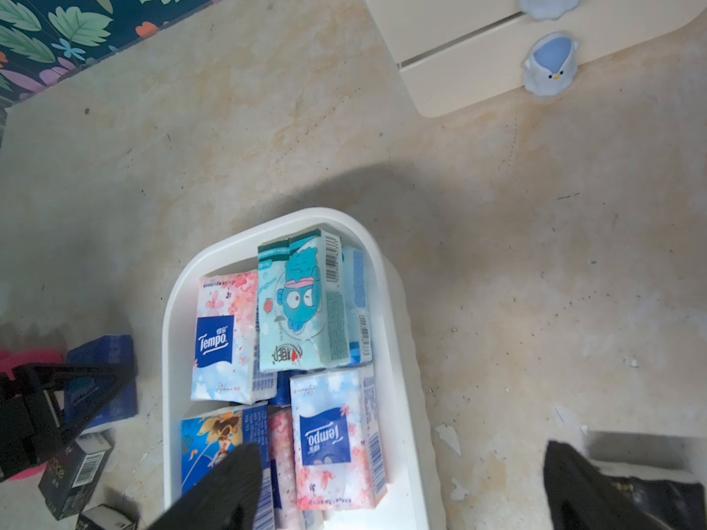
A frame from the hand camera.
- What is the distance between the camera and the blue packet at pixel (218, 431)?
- 0.19 metres.
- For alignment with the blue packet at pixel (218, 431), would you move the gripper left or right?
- Left.
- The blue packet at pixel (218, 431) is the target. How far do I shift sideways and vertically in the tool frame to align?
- Left 0.10 metres, then down 0.08 metres.
